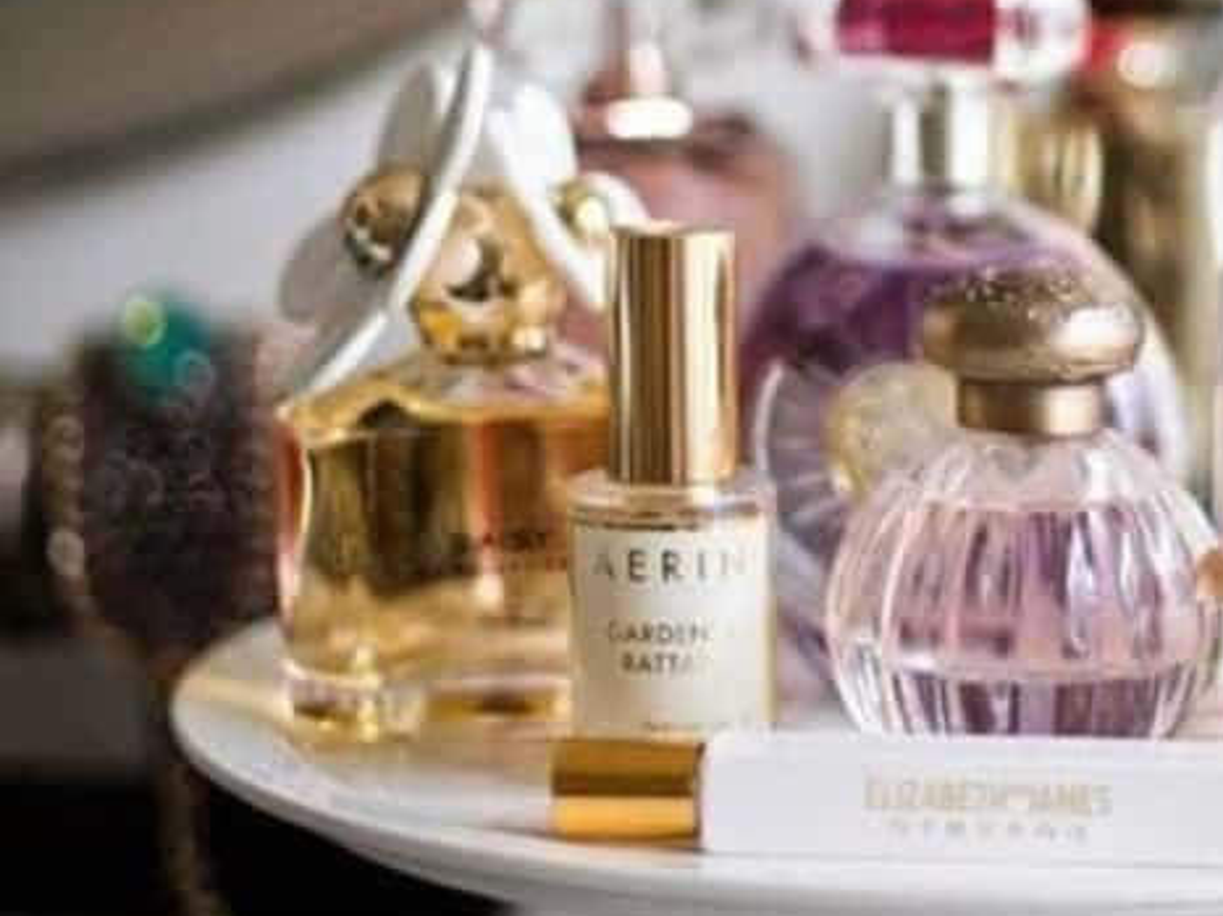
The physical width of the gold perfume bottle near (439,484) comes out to five centimetres.
